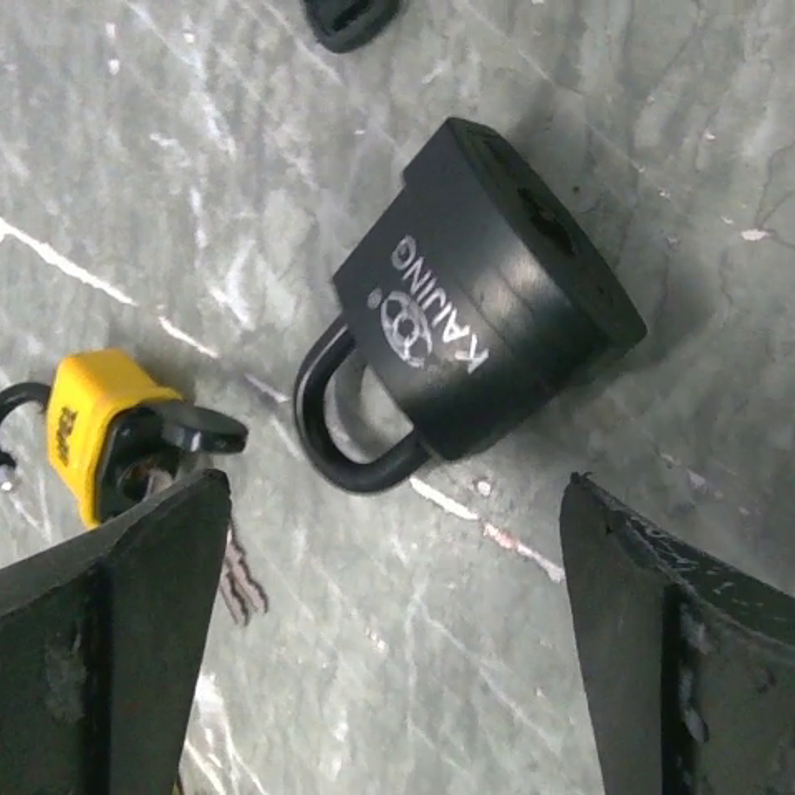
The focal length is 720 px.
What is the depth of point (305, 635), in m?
0.22
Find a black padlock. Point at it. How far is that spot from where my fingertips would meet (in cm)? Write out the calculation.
Where the fingertips would meet: pixel (394, 486), depth: about 14.9 cm
Black padlock: pixel (481, 297), depth: about 13.7 cm
Ahead = object depth - fingertip depth = 13.7 - 14.9 = -1.2 cm
Right of the fingertips: about 1.7 cm
Down from the fingertips: about -3.7 cm
Distance = sqrt(ahead^2 + right^2 + down^2) = sqrt((-1.2)^2 + 1.7^2 + (-3.7)^2) = 4.2 cm
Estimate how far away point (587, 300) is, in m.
0.13
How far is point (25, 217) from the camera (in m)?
0.26
